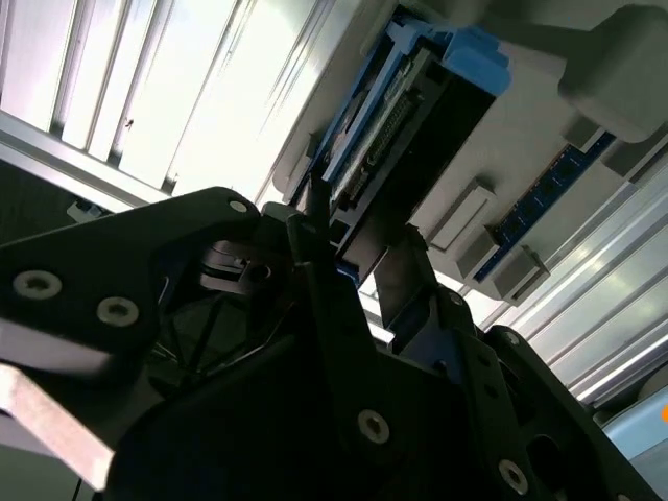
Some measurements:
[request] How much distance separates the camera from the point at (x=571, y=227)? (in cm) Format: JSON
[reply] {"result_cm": 29.4}
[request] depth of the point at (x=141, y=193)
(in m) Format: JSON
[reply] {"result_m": 0.300}
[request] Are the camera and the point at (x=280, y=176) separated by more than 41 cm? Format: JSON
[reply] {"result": false}
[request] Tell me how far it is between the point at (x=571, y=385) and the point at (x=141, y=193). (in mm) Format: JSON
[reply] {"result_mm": 415}
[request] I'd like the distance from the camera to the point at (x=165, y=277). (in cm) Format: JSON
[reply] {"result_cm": 9.0}
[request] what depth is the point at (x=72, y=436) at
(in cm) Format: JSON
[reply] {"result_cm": 6.1}
